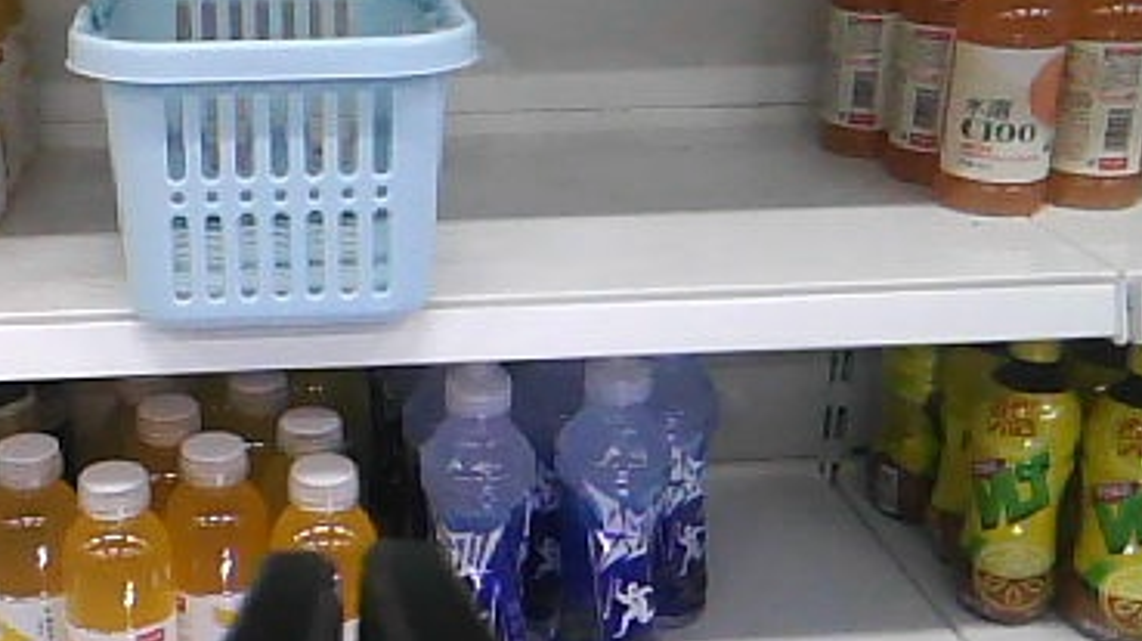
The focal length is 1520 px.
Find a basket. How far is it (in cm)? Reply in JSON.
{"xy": [273, 69], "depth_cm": 70.1}
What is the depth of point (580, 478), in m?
0.937
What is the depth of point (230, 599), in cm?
89.6
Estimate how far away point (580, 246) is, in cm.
89.2
